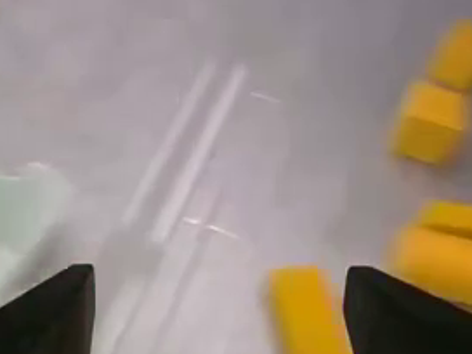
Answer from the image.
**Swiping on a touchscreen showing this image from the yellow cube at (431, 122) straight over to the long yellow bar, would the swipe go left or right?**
left

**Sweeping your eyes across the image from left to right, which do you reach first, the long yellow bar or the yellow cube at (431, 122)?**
the long yellow bar

